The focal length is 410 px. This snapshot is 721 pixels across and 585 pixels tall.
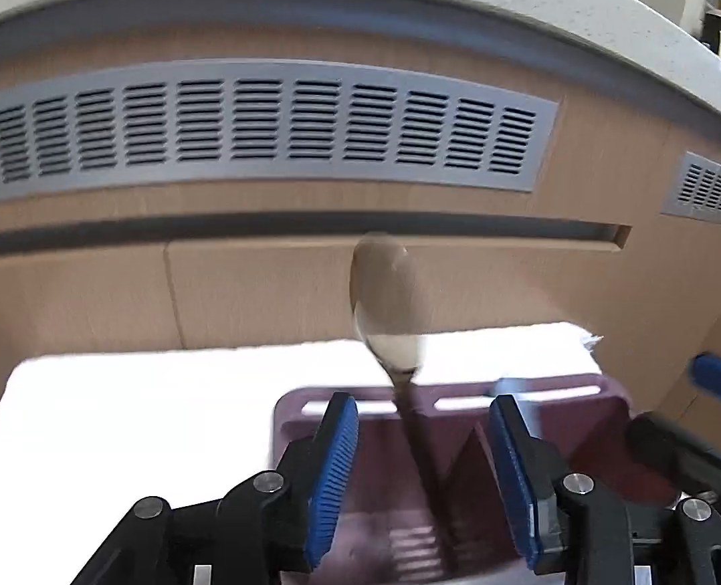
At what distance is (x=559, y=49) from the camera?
0.244 m

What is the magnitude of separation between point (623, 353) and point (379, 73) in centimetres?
52.1

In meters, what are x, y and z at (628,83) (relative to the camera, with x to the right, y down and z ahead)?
(0.223, -0.184, 0.265)

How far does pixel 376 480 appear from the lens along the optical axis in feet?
0.663

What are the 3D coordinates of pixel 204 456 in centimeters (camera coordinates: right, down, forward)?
(-11.0, 11.0, 25.2)

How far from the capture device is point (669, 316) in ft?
1.618

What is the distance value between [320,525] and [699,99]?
441mm

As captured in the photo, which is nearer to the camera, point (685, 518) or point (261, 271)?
point (685, 518)

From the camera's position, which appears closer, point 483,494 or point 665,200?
point 483,494

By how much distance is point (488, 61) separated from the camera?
0.244 meters

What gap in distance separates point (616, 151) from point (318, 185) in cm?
26.7

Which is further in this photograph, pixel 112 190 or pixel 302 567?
pixel 112 190

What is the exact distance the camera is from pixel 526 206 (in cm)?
32.4

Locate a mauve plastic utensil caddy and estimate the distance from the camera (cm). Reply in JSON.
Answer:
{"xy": [593, 432], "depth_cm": 20.4}

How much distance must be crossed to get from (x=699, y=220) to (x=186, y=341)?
1.956 ft

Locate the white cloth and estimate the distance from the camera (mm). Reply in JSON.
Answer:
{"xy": [118, 445], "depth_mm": 244}

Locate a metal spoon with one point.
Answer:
[392, 311]

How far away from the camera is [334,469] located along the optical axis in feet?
0.298

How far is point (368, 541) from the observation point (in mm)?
219

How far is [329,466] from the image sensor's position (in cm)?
8.8
